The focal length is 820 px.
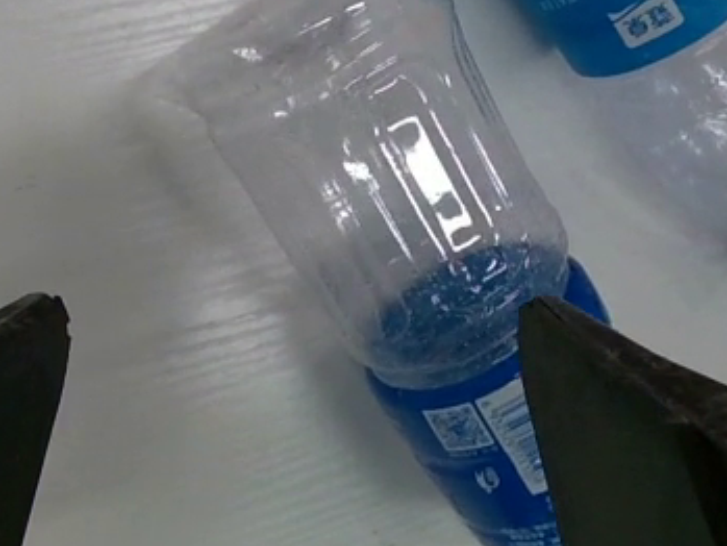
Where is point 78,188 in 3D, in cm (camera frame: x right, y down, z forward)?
(-7.0, -2.1, 19.6)

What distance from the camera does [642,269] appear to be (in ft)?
0.941

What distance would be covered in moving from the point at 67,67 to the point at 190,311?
0.069 metres

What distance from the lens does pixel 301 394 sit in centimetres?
23.4

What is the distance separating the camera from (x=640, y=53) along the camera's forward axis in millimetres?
214

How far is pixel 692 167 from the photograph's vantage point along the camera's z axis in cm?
24.8

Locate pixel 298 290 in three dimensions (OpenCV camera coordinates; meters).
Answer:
(-0.018, 0.005, 0.228)

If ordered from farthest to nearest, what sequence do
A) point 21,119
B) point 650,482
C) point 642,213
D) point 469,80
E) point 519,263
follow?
point 642,213 > point 469,80 > point 519,263 > point 21,119 > point 650,482

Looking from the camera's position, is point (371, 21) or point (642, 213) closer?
point (371, 21)

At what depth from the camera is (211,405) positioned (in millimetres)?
222

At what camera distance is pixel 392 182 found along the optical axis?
0.229 meters

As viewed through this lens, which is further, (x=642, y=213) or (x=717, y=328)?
(x=717, y=328)

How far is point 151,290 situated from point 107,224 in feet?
0.068

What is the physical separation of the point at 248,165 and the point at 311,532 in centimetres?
10.9

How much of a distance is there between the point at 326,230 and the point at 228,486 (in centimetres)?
7.6

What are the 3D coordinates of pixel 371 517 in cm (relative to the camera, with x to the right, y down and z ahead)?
(0.2, 7.4, 25.2)

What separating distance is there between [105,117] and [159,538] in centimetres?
11.3

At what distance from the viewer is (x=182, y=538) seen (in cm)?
22.4

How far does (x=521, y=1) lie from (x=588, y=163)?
2.41 inches

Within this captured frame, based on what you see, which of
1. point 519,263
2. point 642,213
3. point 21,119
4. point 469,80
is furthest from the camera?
point 642,213

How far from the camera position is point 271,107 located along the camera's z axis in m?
0.216

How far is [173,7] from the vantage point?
199 millimetres
